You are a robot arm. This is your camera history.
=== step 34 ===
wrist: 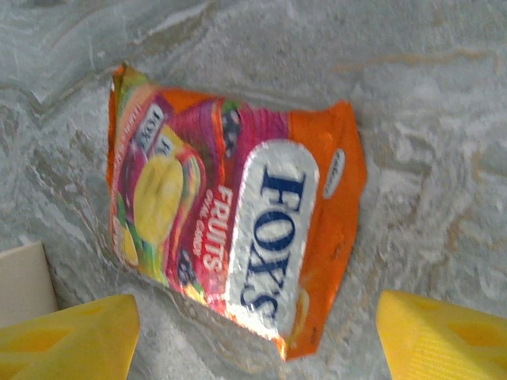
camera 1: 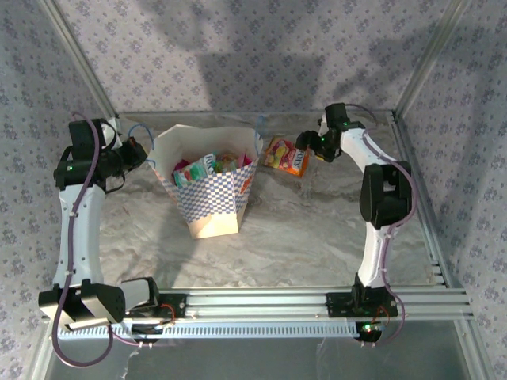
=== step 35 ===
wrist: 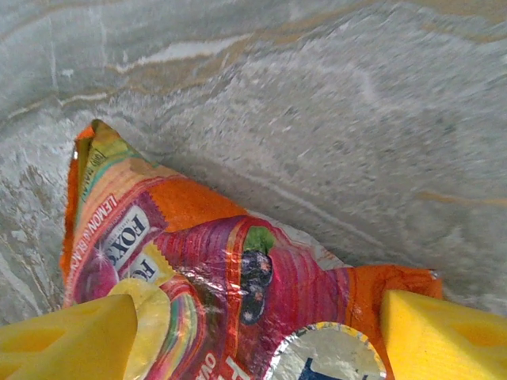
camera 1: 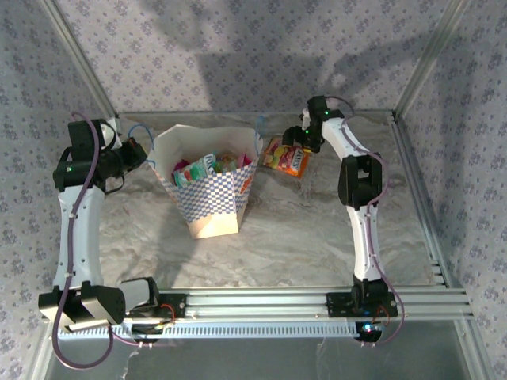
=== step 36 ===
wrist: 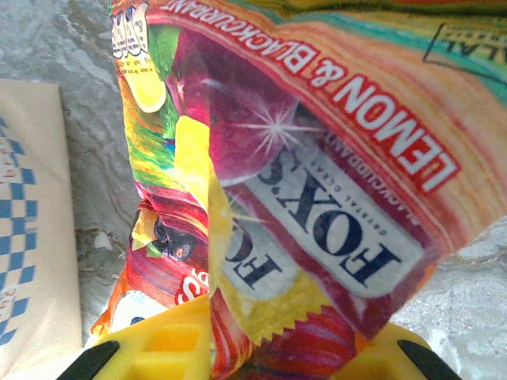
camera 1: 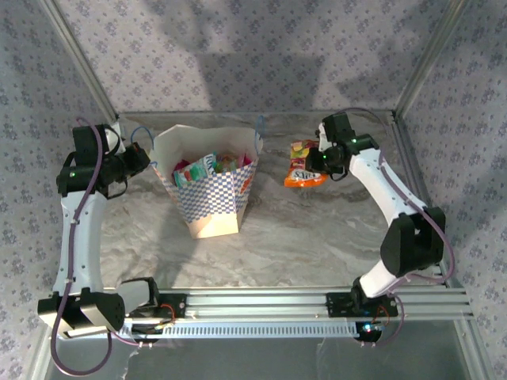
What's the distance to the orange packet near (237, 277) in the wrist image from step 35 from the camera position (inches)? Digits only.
3.9

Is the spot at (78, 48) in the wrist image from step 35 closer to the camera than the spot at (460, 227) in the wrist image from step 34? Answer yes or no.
No.

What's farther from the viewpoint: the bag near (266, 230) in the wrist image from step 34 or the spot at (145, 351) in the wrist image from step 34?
spot at (145, 351) in the wrist image from step 34

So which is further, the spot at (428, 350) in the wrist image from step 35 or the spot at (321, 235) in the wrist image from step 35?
spot at (321, 235) in the wrist image from step 35

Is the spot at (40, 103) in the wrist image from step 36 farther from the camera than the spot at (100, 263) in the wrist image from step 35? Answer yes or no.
Yes.

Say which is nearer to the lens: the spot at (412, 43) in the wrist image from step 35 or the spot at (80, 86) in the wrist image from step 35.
spot at (412, 43) in the wrist image from step 35

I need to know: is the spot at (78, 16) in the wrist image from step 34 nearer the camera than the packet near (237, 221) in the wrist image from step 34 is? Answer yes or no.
No.

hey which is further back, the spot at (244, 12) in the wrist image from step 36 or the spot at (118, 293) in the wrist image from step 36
spot at (118, 293) in the wrist image from step 36

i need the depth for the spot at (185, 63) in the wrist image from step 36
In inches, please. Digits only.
2.7

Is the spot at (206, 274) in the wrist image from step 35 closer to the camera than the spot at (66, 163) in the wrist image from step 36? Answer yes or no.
Yes.

